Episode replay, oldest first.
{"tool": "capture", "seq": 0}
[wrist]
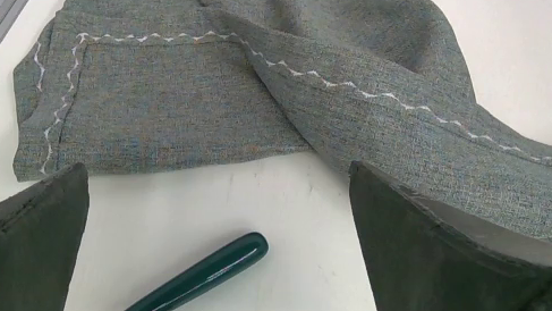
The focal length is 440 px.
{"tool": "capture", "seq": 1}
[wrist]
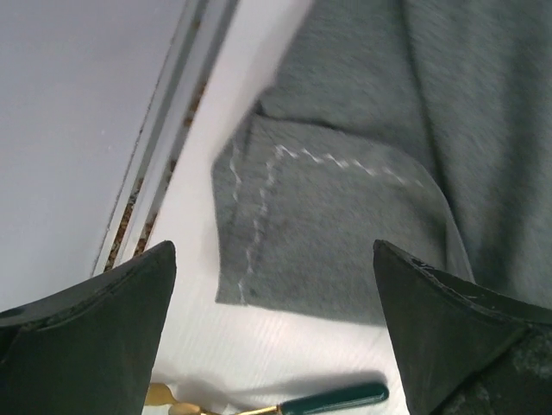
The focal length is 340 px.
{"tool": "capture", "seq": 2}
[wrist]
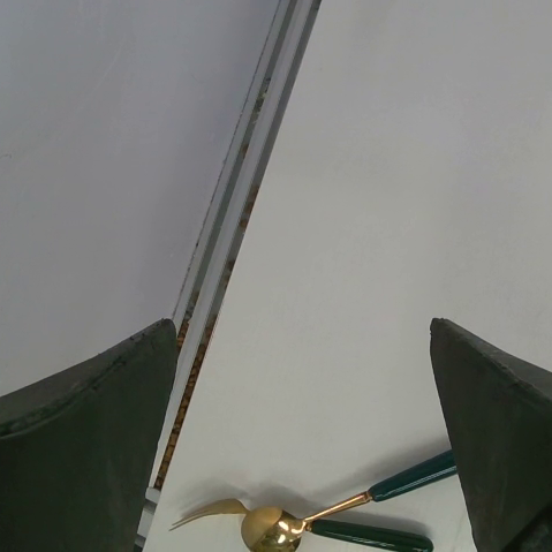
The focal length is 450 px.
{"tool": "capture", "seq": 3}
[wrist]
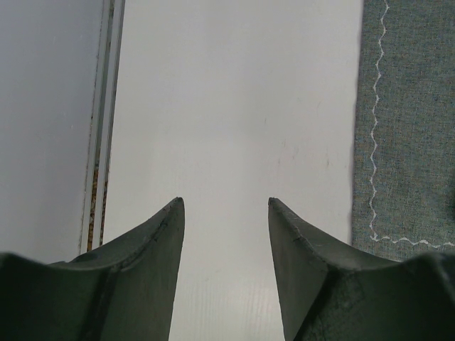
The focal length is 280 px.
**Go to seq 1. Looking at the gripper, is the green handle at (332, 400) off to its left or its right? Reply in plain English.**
Horizontally, the green handle at (332, 400) is offset from the gripper to the right.

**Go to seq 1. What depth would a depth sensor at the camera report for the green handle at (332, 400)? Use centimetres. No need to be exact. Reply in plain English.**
The camera depth at the green handle at (332, 400) is 26 centimeters.

